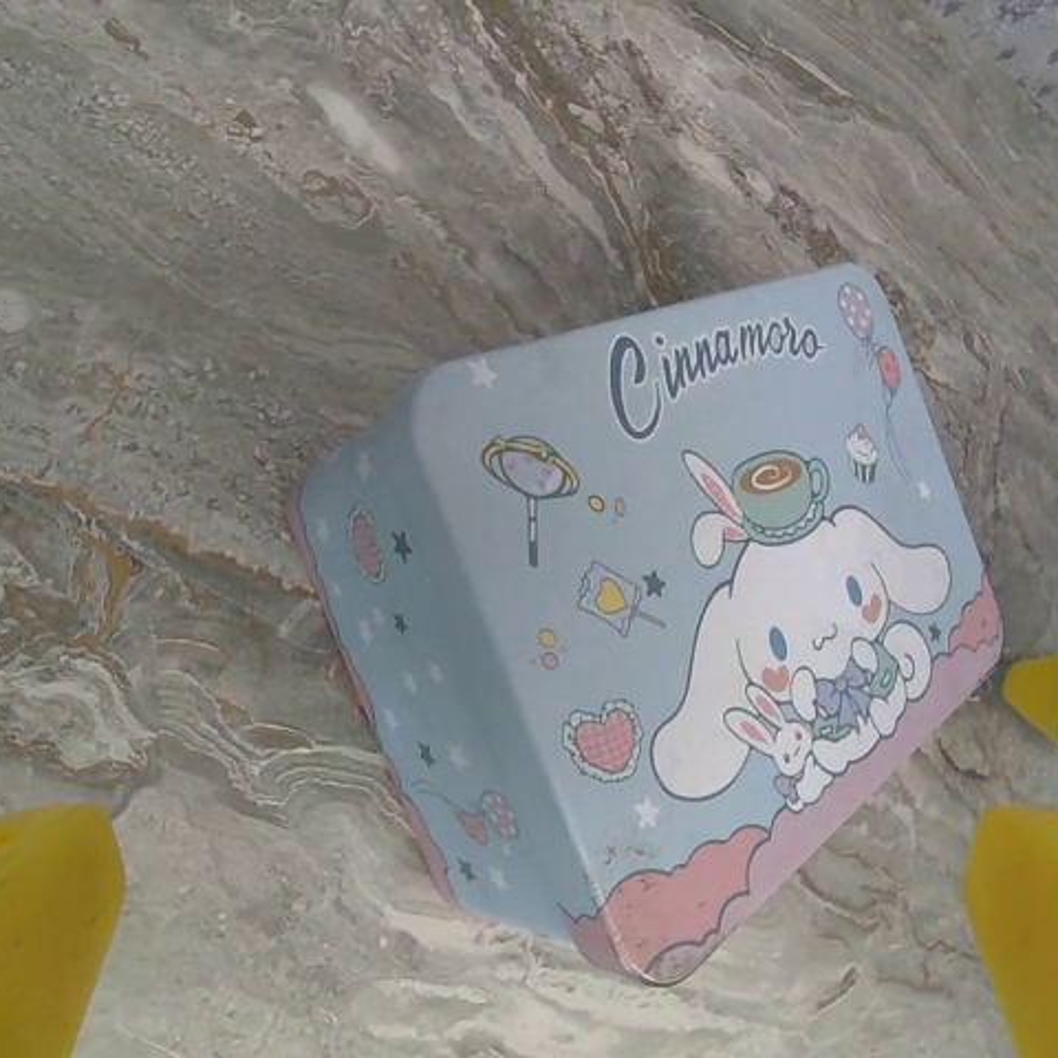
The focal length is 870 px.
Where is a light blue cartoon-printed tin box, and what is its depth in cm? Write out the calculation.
Position in the image: (653, 585)
Endpoints: (558, 338), (777, 885)
Apparent span = √((777 − 558)² + (885 − 338)²) = 589 px
True span ≈ 12.7 cm
Distance = focal length × true span / apparent span = 870 × 12.7 / 589 = 18.8 cm
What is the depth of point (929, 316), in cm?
42.6
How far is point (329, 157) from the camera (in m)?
0.25
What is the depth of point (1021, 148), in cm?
53.6
